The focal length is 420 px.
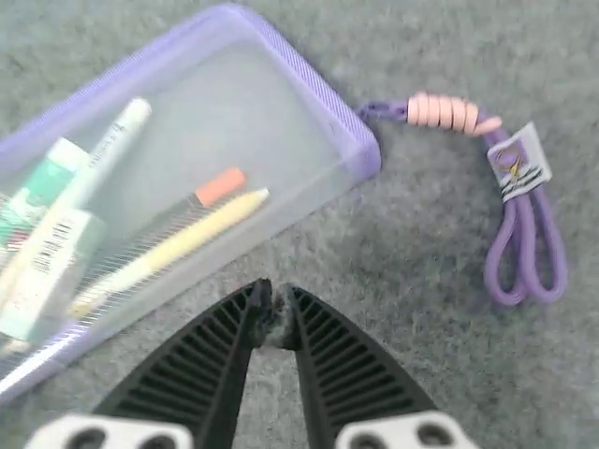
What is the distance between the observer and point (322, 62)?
25.3 centimetres

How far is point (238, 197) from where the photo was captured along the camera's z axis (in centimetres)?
22.4

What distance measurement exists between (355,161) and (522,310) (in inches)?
4.22

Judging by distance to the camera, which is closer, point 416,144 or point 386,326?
point 386,326

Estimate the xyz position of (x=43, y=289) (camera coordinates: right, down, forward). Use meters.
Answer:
(-0.122, 0.030, 0.195)

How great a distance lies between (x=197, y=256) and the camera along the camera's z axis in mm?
214

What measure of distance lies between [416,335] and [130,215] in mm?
157

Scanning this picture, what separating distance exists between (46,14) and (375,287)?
0.279 meters

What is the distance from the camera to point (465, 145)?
0.228 meters

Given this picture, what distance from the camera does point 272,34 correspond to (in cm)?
24.4

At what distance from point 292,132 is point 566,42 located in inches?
6.69

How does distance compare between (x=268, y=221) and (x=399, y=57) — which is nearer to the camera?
(x=268, y=221)

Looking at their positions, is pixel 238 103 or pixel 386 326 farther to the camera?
pixel 238 103

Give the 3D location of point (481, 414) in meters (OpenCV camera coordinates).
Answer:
(0.074, 0.081, 0.182)

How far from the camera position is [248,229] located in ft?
0.714

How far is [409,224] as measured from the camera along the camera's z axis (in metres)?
0.214

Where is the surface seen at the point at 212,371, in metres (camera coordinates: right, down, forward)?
(-0.021, 0.032, 0.093)

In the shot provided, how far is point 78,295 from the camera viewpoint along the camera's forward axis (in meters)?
0.208

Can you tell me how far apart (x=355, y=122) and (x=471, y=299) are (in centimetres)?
10.4

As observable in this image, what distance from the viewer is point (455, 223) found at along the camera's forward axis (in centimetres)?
21.3

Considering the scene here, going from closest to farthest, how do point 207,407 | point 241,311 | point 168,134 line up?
point 207,407 → point 241,311 → point 168,134

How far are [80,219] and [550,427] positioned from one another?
0.779ft

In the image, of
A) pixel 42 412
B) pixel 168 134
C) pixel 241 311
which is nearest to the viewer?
pixel 241 311
